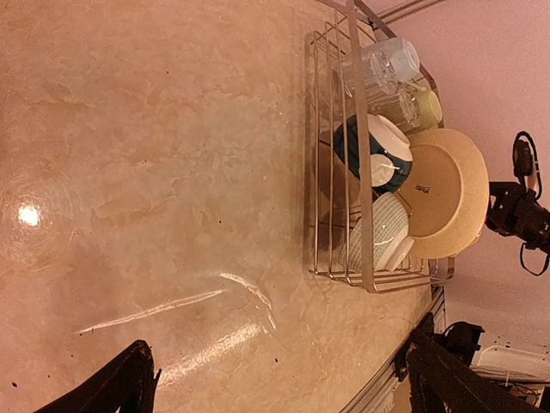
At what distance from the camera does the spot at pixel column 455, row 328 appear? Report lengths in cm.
52.4 centimeters
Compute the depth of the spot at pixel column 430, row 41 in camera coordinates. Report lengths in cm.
60.5 centimeters
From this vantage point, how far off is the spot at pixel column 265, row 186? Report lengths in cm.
35.5 centimeters
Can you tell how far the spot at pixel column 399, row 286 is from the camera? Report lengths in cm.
55.4 centimeters
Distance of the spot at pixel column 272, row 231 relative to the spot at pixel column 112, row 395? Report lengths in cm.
29.3 centimeters
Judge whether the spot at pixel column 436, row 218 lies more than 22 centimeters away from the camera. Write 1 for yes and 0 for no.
1
